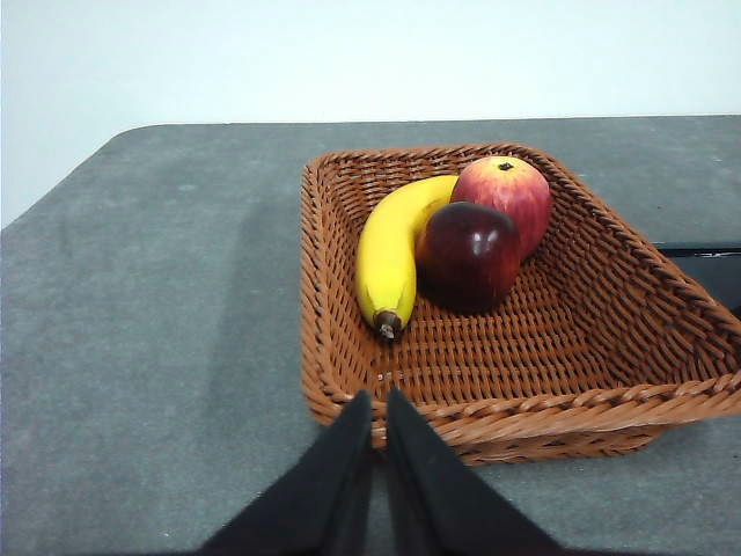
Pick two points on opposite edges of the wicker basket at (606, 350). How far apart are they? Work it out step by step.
True span ≈ 19.2 cm
Opposite edges: (301, 308), (711, 298)
Span in pixels = √((711 - 301)² + (308 - 298)²) = 410 px
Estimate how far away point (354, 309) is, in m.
0.30
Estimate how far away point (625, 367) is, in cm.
27.6
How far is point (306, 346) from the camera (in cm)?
22.6
